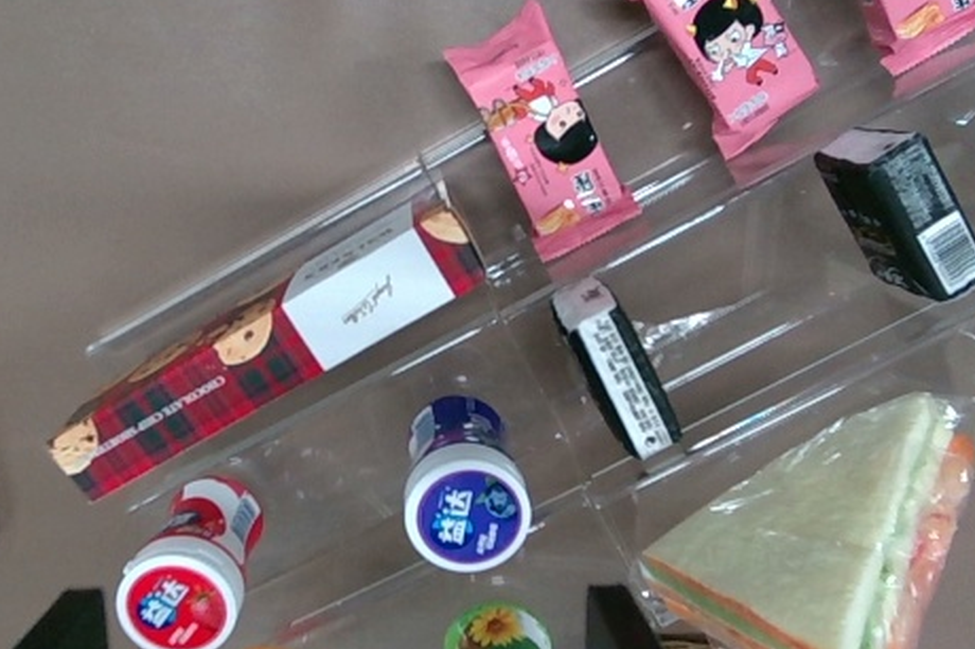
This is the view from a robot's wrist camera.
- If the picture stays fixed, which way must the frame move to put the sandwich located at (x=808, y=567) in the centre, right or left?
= right
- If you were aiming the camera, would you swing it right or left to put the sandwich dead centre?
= right
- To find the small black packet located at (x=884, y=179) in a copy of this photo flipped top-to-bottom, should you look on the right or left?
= right
